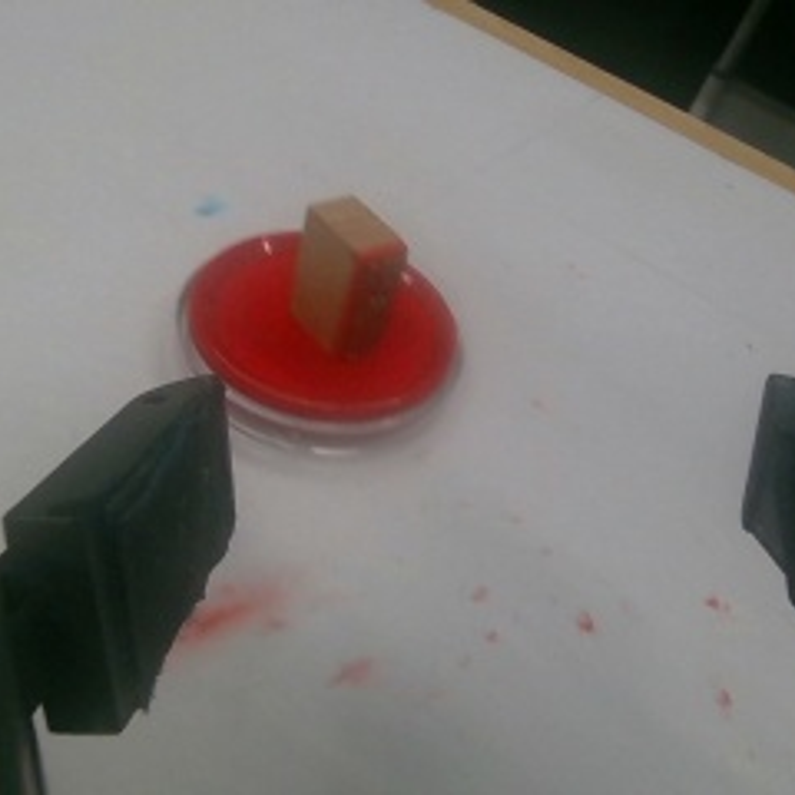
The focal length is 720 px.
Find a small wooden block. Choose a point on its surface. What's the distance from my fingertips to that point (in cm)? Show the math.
Where the fingertips would meet: at (489, 452), depth ~ 11.2 cm
Small wooden block: at (352, 246), depth ~ 17.2 cm
Ahead = object depth - fingertip depth = 17.2 - 11.2 = 6.0 cm
Right of the fingertips ~ -2.8 cm
Down from the fingertips ~ -4.5 cm
Straight-line distance = sqrt(ahead**2 + right**2 + down**2) = sqrt(6.0**2 + (-2.8)**2 + (-4.5)**2) = 8.0 cm
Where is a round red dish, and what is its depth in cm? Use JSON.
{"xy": [256, 349], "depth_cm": 18.8}
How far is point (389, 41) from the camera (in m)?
0.39
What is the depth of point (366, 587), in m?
0.17
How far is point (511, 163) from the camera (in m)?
0.33
